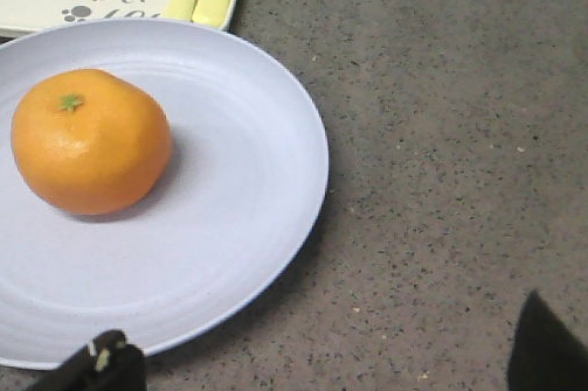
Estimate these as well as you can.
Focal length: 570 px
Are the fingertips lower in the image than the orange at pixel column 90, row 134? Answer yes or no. Yes.
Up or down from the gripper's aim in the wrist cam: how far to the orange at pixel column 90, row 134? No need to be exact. Up 8mm.
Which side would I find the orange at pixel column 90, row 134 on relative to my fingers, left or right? Left.
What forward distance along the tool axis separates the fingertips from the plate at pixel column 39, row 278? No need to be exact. Around 157mm.
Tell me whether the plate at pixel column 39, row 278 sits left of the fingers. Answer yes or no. Yes.
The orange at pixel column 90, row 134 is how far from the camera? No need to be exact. Around 271mm.
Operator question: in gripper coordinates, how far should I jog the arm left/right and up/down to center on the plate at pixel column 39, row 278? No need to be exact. Left 139mm, then down 61mm.
